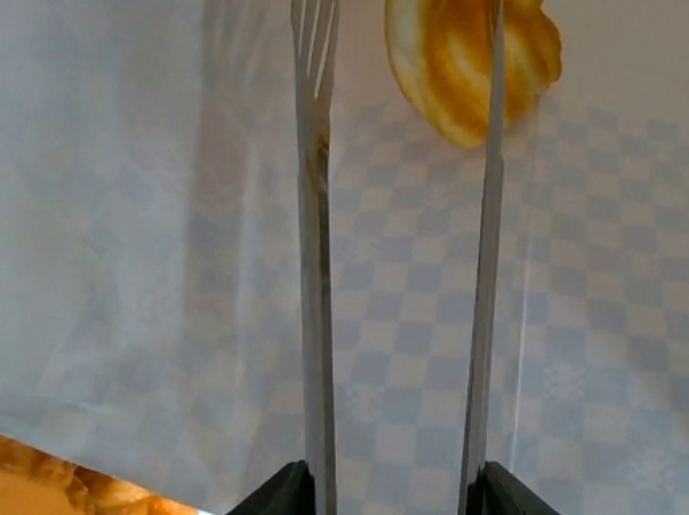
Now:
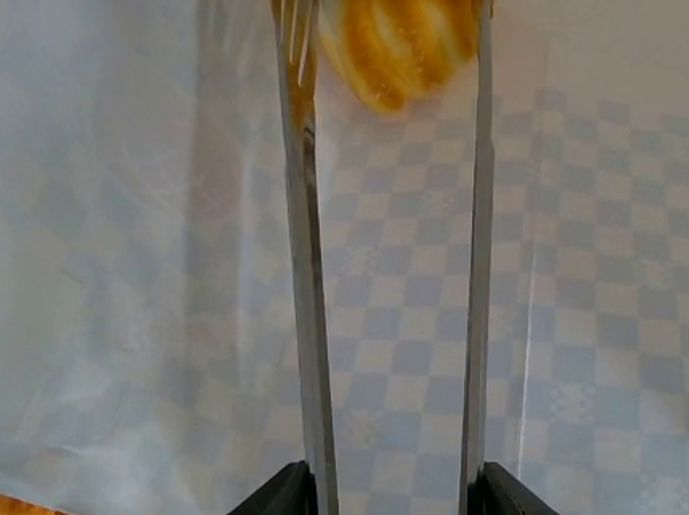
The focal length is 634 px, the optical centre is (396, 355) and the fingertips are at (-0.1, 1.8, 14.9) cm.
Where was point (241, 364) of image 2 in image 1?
[248, 340]
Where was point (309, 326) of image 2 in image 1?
[315, 330]
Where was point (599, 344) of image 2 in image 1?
[590, 327]
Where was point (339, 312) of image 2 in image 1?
[343, 295]
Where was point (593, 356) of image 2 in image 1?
[584, 338]
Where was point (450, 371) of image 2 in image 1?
[450, 352]
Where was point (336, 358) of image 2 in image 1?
[340, 338]
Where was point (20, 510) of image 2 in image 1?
[39, 474]
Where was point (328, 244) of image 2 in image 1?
[334, 236]
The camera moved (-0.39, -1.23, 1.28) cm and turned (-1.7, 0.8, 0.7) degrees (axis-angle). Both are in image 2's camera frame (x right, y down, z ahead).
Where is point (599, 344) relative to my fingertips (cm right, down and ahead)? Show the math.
In image 1: (590, 327)
Lens distortion: small
Corrected for the turn = (590, 327) rotated by (1.7, -0.8, -0.7) degrees = (580, 306)
Disparity in y = 306 - 344 = -38 px
Pixels from centre = 306 - 355 = -49 px
Depth = (focal length · move down - pixels from centre · move ahead) / disparity = (634 · (-1.23) - (-49) · 1.28) / (-38) = (-779.82 - (-62.72)) / (-38) = -717.1 / (-38) = 18.9 cm
Right of the camera = (x - centre x) · depth / focal length = (599 - 396) · 18.9 / 634 = 6.1 cm
Down from the camera = (y - centre y) · depth / focal length = (344 - 355) · 18.9 / 634 = -0.3 cm
Offset = (right, down, depth) - fingertips = (6.1, -0.3, 18.9) - (-0.1, 1.8, 14.9) = (6.2, -2.1, 4.0) cm
Would closing now pinch that exact spot? no
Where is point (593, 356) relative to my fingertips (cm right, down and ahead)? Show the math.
In image 1: (584, 338)
Lens distortion: small
Corrected for the turn = (584, 338) rotated by (1.7, -0.8, -0.7) degrees = (574, 317)
Disparity in y = 317 - 356 = -39 px
Pixels from centre = 317 - 355 = -38 px
Depth = (focal length · move down - pixels from centre · move ahead) / disparity = (634 · (-1.23) - (-38) · 1.28) / (-39) = (-779.82 - (-48.64)) / (-39) = -731.18 / (-39) = 18.7 cm
Right of the camera = (x - centre x) · depth / focal length = (593 - 396) · 18.7 / 634 = 5.8 cm
Down from the camera = (y - centre y) · depth / focal length = (356 - 355) · 18.7 / 634 = 0.0 cm
Offset = (right, down, depth) - fingertips = (5.8, 0.0, 18.7) - (-0.1, 1.8, 14.9) = (5.9, -1.8, 3.8) cm
Would closing now pinch that exact spot? no
